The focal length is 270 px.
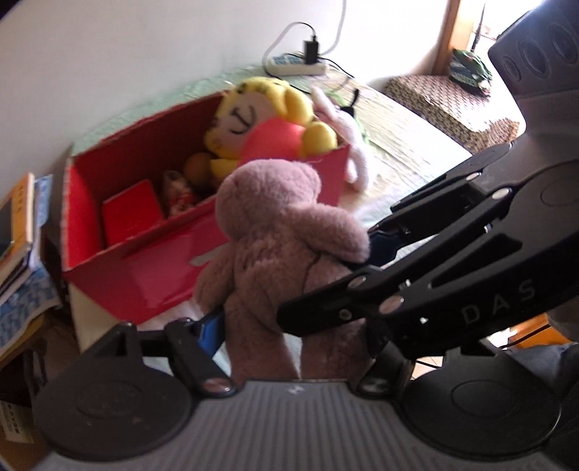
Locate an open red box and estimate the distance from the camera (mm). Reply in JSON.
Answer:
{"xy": [145, 275], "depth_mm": 226}

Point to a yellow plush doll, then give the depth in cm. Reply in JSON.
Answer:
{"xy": [261, 120], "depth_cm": 27.9}

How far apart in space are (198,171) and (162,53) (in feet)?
1.57

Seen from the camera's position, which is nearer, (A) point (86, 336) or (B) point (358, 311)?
(B) point (358, 311)

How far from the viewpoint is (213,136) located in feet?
0.99

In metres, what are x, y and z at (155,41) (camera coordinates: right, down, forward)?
(-0.365, -0.511, 0.470)

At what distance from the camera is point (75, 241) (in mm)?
195

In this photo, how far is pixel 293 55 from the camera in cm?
66.9

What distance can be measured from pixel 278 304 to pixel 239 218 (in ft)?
0.16

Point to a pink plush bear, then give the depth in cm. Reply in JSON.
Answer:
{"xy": [275, 225], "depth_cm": 12.9}

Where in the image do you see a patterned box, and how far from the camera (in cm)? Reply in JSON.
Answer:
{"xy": [449, 105], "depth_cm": 92.1}

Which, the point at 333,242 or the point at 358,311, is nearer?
the point at 358,311

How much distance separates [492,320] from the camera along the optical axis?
2.16 inches

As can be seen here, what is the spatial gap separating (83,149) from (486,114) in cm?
153.1

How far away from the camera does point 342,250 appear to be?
119mm

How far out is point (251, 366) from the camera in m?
0.12

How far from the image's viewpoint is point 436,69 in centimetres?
116.3

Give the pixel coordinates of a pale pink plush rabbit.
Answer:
(347, 130)

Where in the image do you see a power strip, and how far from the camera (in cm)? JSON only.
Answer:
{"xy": [297, 65], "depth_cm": 62.9}

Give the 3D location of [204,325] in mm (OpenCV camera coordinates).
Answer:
(-40, 36, 107)

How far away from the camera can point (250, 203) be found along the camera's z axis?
0.13 meters

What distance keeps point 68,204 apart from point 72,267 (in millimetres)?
86

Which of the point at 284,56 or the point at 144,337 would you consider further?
the point at 284,56
